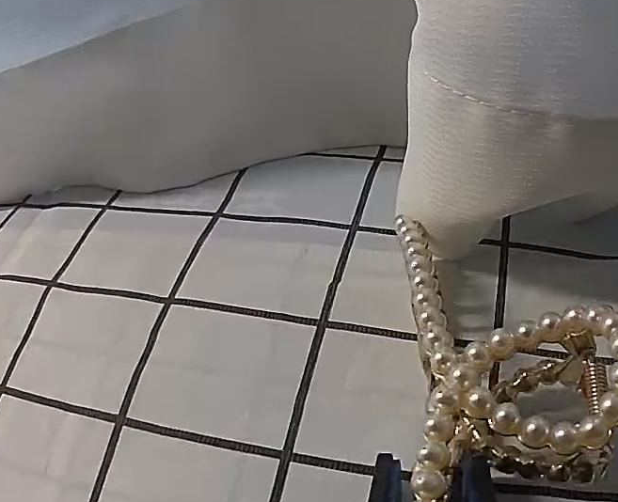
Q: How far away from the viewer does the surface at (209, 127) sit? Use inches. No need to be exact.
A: 8 inches
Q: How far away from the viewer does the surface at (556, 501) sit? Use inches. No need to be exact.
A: 4 inches
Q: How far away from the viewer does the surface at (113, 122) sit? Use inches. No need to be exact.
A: 7 inches
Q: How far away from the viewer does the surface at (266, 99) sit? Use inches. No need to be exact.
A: 8 inches
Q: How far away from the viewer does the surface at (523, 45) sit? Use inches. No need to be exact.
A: 4 inches
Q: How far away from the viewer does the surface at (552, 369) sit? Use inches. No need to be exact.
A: 5 inches
